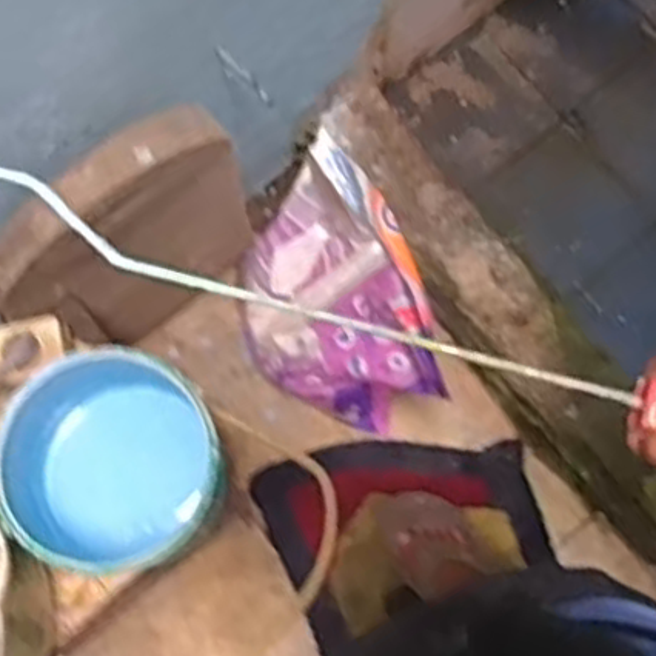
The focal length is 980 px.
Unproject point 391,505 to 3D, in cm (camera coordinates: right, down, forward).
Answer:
(8.6, 24.0, 132.3)

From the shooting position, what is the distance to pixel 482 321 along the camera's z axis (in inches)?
49.82

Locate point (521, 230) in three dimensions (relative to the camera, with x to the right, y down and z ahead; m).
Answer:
(0.277, -0.140, 1.397)

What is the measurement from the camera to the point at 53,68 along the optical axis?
77.4cm

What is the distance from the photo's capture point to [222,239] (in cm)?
131.3

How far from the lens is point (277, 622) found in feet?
4.36

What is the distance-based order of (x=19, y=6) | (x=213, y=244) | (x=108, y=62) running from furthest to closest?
(x=213, y=244)
(x=108, y=62)
(x=19, y=6)

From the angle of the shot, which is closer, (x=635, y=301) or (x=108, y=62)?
(x=108, y=62)

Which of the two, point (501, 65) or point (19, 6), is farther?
point (501, 65)

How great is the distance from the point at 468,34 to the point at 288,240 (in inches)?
18.48

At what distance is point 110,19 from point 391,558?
81.3cm

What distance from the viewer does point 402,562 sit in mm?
1309

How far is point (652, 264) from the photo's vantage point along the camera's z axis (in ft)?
4.54

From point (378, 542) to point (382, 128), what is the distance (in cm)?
55.1

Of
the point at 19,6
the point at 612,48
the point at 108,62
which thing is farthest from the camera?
the point at 612,48

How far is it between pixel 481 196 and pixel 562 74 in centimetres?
21.8

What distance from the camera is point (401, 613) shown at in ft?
4.29

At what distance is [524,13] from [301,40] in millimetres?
491

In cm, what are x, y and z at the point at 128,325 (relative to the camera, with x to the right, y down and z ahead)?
(-27.4, -0.3, 134.3)

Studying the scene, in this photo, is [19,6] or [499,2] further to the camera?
[499,2]

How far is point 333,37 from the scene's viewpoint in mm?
1133

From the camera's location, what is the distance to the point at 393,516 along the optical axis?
1318 millimetres

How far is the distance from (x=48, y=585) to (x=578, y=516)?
2.413ft
